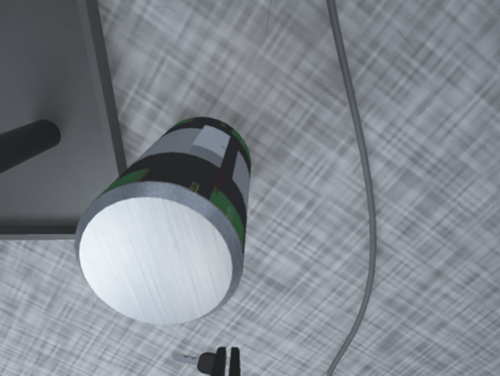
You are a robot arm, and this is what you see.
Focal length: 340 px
The camera sees the tray at (63, 99) at a depth of two hundred twenty-three millimetres.
The spot at pixel (345, 46) is at a depth of two hundred eight millimetres.
The straight-line distance between the tray at (63, 99) and the key at (199, 362) is two hundred fifty-one millimetres.
Measured from the camera, the cylinder at (26, 143) is one hundred ninety-nine millimetres away.
From the lens, the can at (171, 226) is about one hundred twenty-one millimetres away.
distance from the spot at pixel (345, 46) to the can at (171, 226) is roughly one hundred fifty-nine millimetres
